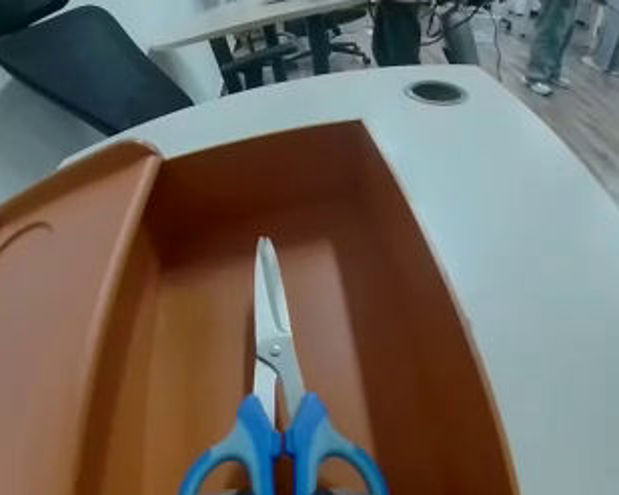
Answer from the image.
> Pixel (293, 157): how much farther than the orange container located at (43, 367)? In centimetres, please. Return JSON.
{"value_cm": 9.8}
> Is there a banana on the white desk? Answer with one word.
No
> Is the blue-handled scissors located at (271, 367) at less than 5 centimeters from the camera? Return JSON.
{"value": false}
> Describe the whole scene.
An open orange-brown box sits on a white desk, and a pair of scissors with blue handles is seen over its inside. A matching orange-brown panel, probably the lid, is on the left. In the background are a black office chair, another table and the legs of people standing on a wood-look floor.
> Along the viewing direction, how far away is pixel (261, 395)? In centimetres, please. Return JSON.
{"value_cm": 10.6}
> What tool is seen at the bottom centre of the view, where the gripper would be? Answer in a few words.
Scissors with blue handles
